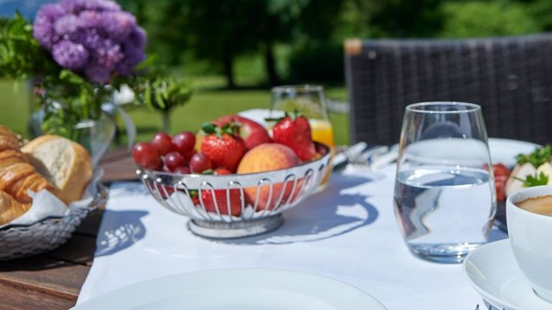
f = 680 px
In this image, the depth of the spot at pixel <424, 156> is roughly 21.1 inches.
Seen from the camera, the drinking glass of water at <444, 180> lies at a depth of 20.7 inches.
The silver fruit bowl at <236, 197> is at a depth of 21.5 inches.
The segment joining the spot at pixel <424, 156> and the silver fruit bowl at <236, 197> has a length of 6.1 inches.
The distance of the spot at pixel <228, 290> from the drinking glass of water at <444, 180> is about 7.2 inches.
